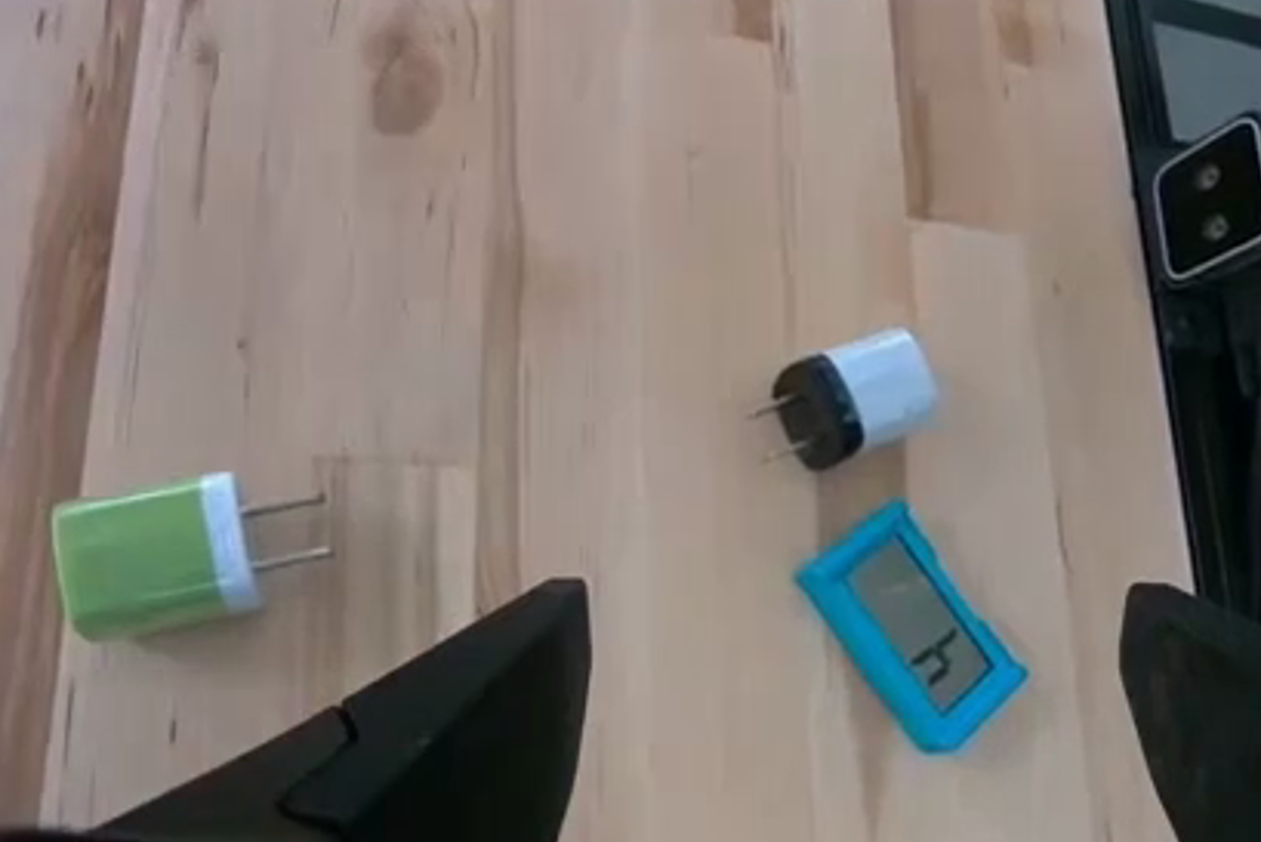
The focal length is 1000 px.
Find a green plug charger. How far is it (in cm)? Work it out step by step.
Pixel: (164, 556)
Edge pixels: (175, 483), (204, 622)
Size in pixels = sqrt((204 - 175)**2 + (622 - 483)**2) = 142 px
Real size ~ 3.0 cm
Distance = focal length * real size / size in pixels = 1000 * 3.0 / 142 = 21.1 cm
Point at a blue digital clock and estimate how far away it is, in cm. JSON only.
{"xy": [911, 621], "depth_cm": 27.6}
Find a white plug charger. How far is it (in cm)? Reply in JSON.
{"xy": [855, 402], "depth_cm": 26.5}
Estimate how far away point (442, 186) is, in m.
0.273
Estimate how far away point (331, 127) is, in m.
0.267
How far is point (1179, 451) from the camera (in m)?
0.339
